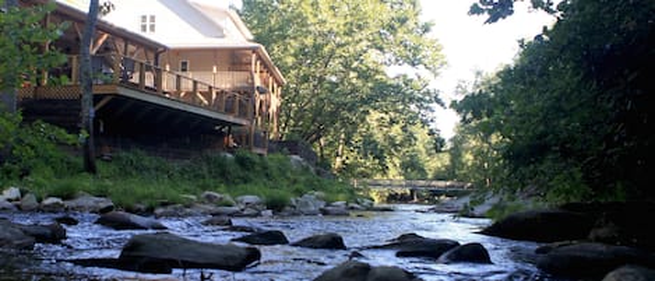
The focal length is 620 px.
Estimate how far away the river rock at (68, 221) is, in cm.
896.5
